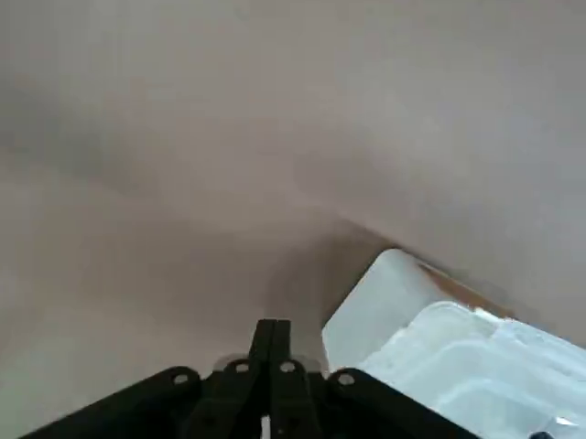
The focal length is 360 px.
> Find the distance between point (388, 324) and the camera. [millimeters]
Looks like 295 millimeters.
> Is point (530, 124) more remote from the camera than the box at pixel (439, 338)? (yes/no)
Yes.
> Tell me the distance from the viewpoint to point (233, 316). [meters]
It's about 0.375 meters away.
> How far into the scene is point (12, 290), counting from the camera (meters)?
It's 0.326 meters away.
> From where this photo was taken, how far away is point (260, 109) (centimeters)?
About 29.1 centimeters.
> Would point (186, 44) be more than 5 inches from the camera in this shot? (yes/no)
Yes.
